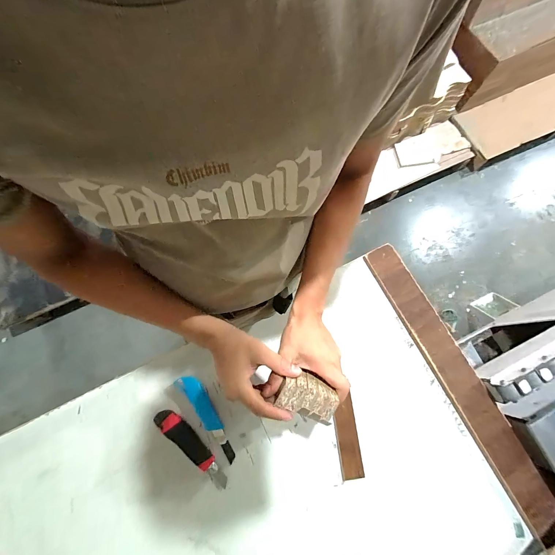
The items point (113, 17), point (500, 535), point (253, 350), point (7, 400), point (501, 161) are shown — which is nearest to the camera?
point (113, 17)

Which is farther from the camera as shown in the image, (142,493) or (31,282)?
(31,282)

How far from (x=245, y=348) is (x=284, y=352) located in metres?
0.06

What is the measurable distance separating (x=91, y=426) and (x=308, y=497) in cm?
43.6

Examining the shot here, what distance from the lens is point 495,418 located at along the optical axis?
51.5 centimetres

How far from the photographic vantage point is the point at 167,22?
0.13 metres

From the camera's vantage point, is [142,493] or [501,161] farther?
[501,161]

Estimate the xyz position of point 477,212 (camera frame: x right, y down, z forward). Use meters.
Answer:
(1.245, -0.404, 1.680)

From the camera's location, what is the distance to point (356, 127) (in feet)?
0.71

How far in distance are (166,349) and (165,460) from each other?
1126 mm

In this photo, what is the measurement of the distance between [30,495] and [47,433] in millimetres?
108

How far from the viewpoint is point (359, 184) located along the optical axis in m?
0.39

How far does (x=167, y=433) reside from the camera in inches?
20.32

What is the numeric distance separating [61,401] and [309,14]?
1.65m

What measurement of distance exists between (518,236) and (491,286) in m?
0.43

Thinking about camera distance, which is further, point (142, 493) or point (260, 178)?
point (142, 493)

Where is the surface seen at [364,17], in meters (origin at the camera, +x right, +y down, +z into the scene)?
(0.049, -0.147, 0.153)

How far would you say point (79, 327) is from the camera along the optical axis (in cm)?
135.9

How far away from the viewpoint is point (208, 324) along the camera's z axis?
39.3 cm

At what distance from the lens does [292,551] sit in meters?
0.49

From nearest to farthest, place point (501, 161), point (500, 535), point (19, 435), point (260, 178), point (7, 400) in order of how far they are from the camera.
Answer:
point (260, 178), point (500, 535), point (19, 435), point (7, 400), point (501, 161)

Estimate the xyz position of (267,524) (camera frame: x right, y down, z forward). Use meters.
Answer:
(-0.019, 0.451, 0.492)

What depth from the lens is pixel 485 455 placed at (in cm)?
49.9
